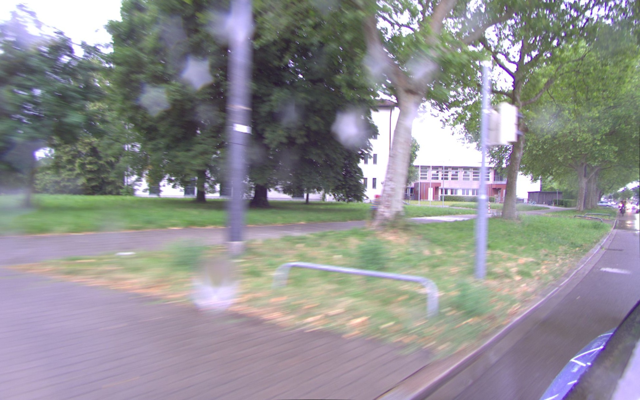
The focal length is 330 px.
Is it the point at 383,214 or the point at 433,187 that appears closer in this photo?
the point at 383,214

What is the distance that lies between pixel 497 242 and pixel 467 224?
3.75 metres

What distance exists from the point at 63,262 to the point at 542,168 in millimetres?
48832

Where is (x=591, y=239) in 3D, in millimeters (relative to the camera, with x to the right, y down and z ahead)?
(9564, 1453, 11481)

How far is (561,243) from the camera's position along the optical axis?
10.0m

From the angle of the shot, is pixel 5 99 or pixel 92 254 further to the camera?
pixel 5 99

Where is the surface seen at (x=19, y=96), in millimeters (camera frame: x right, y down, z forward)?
(-8871, -2870, 9912)

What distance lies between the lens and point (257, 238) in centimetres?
731

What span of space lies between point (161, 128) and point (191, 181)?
8.27 ft

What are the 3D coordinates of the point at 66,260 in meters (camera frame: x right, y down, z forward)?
(-3.83, 0.95, 5.07)

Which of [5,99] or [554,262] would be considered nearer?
[554,262]

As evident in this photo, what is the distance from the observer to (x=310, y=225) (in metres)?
10.8

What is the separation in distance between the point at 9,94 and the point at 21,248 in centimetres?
639

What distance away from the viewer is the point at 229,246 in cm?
593

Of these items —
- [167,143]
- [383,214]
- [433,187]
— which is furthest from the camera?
[433,187]

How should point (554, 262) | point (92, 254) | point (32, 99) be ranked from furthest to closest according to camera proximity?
point (32, 99)
point (554, 262)
point (92, 254)

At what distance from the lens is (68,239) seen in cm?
671

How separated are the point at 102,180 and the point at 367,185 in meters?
34.3

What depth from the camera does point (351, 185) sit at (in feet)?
59.2

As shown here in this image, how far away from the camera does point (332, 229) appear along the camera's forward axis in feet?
30.5

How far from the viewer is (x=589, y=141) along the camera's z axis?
32169mm

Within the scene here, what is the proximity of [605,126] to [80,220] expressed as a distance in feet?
121

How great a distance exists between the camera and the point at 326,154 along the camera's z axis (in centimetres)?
1574
